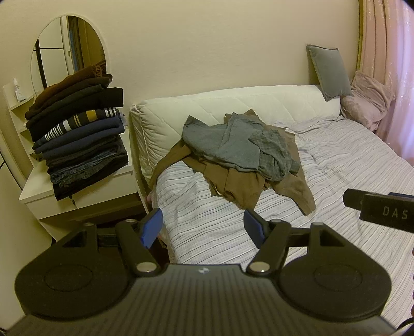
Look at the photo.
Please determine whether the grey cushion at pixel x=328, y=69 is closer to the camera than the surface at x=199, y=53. no
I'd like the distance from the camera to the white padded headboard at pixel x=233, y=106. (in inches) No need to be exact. 35 inches
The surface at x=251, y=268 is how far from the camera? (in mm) 61 millimetres
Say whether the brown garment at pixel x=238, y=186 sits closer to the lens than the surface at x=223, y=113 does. yes
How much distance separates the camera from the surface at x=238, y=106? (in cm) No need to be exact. 90 centimetres
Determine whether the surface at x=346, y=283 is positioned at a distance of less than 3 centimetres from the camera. no
